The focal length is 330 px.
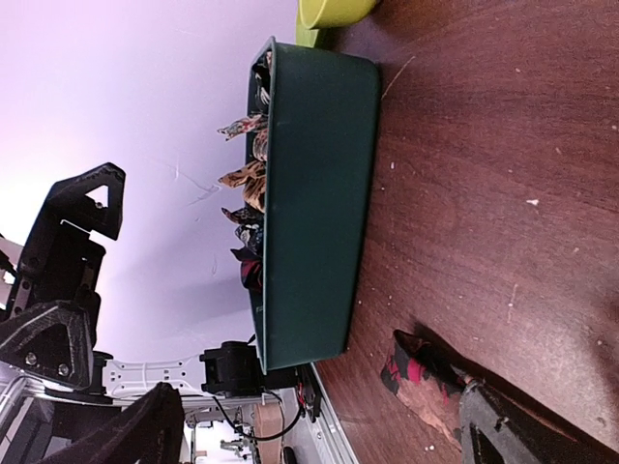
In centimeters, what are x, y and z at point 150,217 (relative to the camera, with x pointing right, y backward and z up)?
(-32.0, -58.6, 2.5)

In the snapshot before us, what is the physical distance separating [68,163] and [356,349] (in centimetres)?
61.8

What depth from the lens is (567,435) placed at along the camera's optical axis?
0.270 ft

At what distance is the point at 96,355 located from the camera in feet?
1.46

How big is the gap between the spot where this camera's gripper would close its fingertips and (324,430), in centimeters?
37.3

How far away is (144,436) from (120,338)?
711mm

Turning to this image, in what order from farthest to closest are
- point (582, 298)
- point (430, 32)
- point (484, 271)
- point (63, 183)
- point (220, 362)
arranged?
1. point (220, 362)
2. point (63, 183)
3. point (430, 32)
4. point (484, 271)
5. point (582, 298)

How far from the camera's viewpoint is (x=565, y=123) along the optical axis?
0.298ft

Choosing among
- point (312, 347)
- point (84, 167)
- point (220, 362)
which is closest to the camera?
point (312, 347)

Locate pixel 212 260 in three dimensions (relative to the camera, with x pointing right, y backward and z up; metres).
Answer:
(-0.207, -0.641, -0.062)

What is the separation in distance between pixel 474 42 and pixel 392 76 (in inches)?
3.41

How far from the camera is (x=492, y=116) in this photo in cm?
12.8

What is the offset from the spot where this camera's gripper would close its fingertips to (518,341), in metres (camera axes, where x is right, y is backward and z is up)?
(0.085, -0.024, 0.007)

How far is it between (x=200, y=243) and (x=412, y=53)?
54.7 cm

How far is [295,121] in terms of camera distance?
0.21 meters

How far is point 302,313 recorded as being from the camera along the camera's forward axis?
0.28 meters

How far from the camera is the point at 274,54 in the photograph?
0.641ft

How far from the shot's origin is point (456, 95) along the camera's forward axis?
15.0cm

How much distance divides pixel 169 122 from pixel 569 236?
619 mm

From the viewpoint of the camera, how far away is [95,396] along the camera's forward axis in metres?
0.41

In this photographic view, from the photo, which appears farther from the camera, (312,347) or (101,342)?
(101,342)

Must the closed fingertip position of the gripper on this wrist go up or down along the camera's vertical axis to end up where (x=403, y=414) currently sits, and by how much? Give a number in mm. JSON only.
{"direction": "down", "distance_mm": 79}

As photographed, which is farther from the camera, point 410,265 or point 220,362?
point 220,362

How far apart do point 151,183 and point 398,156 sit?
516 millimetres

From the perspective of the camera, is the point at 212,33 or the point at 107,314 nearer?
the point at 212,33

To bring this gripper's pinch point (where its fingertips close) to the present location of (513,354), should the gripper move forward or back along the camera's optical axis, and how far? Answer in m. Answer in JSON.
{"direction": "forward", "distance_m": 0.026}

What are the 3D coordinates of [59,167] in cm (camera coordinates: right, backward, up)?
(-50.6, -50.8, 12.4)
